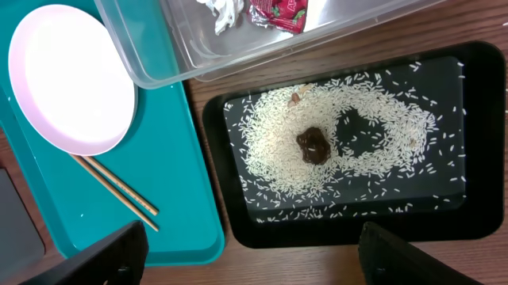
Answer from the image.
Estimate the left/right move needed to align the gripper with the black tray at (468, 218).
=> Right 23.1 centimetres.
Please report the left/right offset of the round pinkish-white plate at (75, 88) from the gripper.
=> Left 23.8 centimetres.
